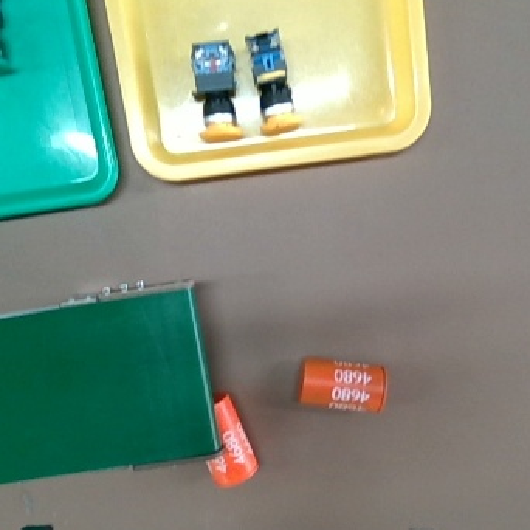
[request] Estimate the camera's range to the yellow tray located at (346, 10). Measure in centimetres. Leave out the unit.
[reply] 53.3
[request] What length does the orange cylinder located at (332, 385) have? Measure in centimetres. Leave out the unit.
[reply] 8.1
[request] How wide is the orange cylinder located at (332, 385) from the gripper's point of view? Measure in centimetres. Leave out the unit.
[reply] 4.6
